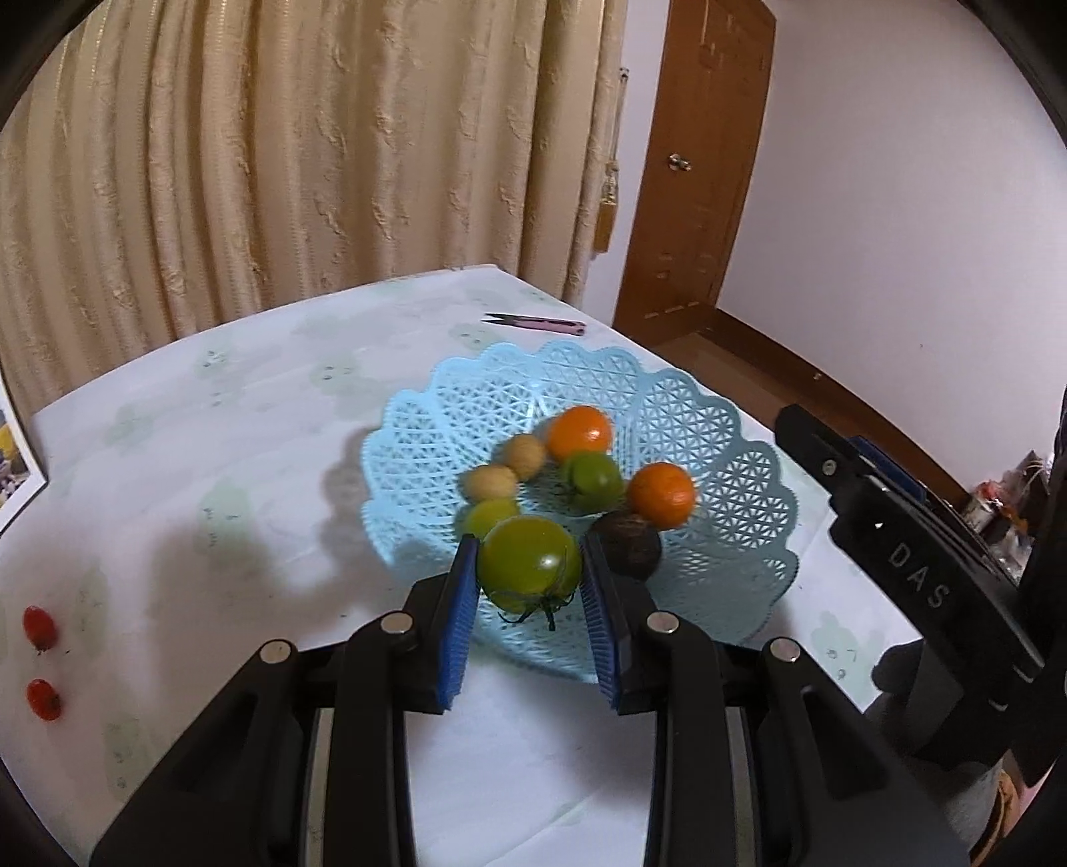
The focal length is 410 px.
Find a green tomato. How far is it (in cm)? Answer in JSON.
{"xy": [527, 558], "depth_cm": 10.5}
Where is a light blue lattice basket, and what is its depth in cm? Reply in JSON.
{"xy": [727, 564], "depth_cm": 18.4}
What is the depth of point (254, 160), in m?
0.459
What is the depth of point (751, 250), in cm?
193.1
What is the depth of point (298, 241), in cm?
59.1
